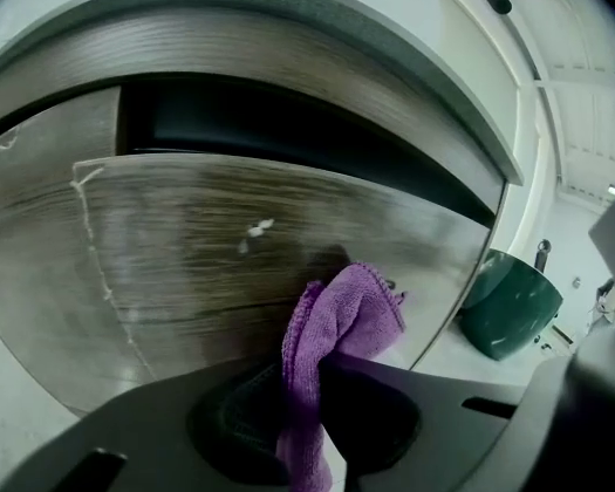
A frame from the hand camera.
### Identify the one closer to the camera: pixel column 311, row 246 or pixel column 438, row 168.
Pixel column 311, row 246

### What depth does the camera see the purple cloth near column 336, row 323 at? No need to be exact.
About 4 inches

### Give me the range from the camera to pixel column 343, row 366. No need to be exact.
About 3 inches

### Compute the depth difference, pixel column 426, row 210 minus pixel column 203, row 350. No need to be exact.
About 2 inches

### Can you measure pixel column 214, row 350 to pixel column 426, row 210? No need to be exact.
About 7 inches

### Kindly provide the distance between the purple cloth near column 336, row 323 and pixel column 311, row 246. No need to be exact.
About 2 inches

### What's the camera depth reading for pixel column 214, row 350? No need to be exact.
About 3 inches

